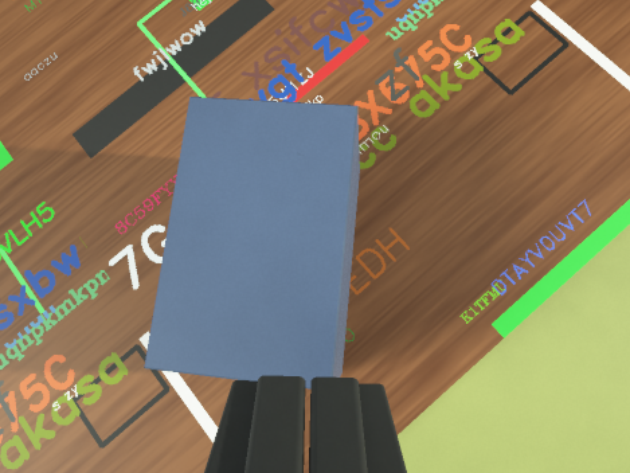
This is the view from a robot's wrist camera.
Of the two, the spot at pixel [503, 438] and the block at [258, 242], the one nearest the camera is the block at [258, 242].
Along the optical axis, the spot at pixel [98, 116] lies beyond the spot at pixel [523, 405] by 1.5 inches.
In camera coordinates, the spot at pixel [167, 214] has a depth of 9.3 inches.
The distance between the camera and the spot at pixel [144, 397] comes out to 8.8 inches.
